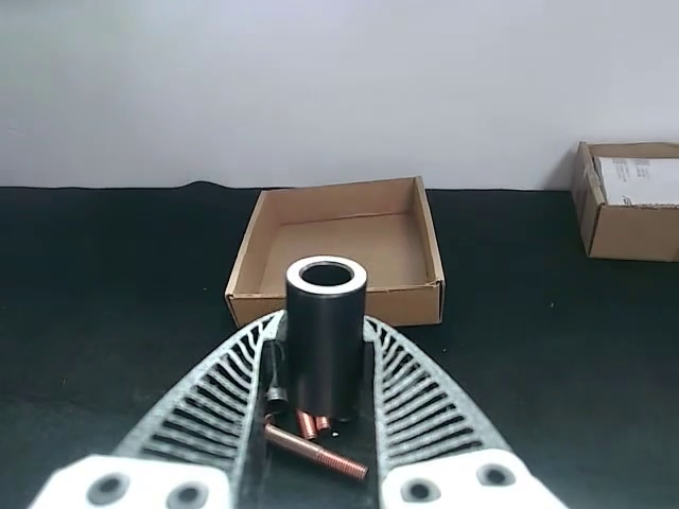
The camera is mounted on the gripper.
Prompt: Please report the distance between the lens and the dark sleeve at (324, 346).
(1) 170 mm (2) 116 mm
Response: (2) 116 mm

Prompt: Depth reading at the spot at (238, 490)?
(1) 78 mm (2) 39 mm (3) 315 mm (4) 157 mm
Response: (1) 78 mm

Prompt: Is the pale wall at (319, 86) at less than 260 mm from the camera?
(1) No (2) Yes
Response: (1) No

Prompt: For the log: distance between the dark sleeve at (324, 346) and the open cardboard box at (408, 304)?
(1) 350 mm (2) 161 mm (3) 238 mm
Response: (3) 238 mm

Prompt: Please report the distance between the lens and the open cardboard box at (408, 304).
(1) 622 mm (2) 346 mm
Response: (2) 346 mm

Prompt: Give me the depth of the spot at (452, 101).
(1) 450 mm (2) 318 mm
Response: (1) 450 mm

